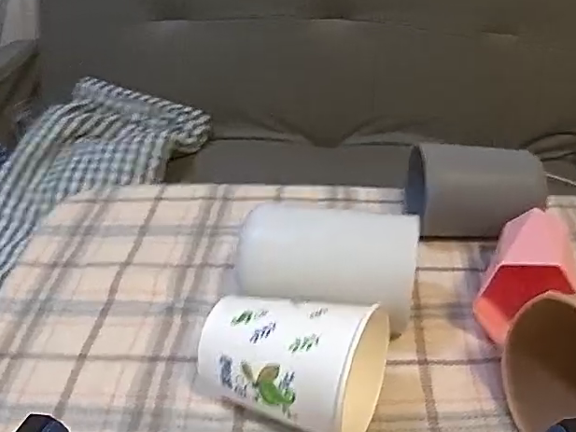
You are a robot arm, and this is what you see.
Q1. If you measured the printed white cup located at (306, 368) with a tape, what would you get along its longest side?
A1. 3.8 inches

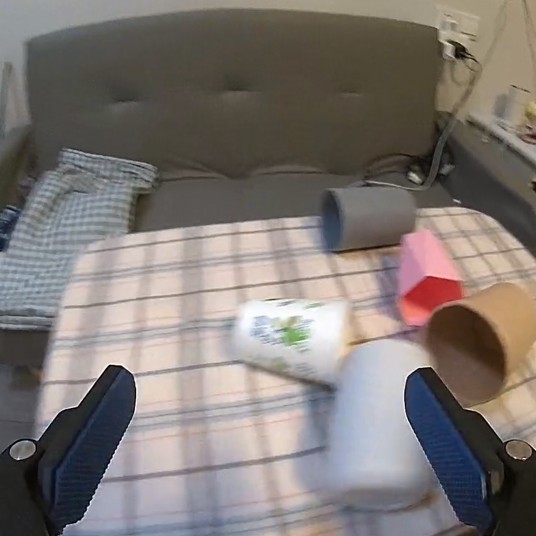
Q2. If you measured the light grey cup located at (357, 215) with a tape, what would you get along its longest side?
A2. 4.4 inches

